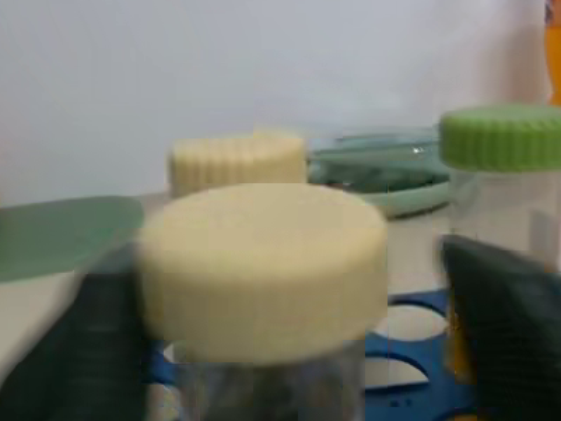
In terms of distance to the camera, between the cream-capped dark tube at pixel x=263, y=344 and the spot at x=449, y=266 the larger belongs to the spot at x=449, y=266.
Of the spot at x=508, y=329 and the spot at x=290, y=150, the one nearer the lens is the spot at x=508, y=329.
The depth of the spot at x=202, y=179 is 12 centimetres.
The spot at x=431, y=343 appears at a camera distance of 18 centimetres.
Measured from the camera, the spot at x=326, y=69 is 58 centimetres away.
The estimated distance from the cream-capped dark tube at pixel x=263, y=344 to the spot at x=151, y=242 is 2 centimetres.
